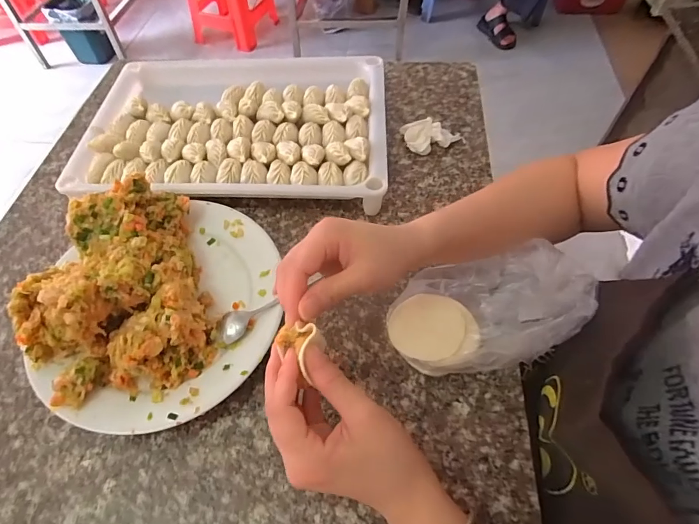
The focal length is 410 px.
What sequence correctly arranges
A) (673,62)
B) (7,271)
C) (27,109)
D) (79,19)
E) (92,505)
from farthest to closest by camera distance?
(27,109)
(79,19)
(673,62)
(7,271)
(92,505)

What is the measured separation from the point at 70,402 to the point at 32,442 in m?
0.056

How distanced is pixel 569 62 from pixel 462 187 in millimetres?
1876

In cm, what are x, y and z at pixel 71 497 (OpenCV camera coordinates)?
(-22.7, 19.2, 31.3)

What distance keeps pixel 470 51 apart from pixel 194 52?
134.2 centimetres

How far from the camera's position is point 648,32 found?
1928 mm

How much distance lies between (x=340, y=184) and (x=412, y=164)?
0.402 feet

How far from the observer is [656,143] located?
12.37 inches

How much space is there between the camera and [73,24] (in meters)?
1.785

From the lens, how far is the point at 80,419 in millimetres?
322

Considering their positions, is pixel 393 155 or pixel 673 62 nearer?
pixel 393 155

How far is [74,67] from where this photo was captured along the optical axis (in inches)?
77.24

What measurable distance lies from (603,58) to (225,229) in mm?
2162

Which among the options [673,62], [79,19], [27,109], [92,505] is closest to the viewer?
[92,505]

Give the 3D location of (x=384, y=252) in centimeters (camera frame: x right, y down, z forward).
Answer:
(2.5, -0.7, 30.6)

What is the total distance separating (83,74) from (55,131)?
0.435 metres

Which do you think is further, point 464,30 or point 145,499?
point 464,30

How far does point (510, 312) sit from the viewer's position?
36.2cm

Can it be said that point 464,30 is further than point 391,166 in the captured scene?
Yes

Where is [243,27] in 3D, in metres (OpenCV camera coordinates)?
(-0.513, -1.130, 1.932)

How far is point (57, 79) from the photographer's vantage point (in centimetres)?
196.3

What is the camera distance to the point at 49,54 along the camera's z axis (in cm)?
214.8

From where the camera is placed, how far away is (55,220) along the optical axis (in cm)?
46.9
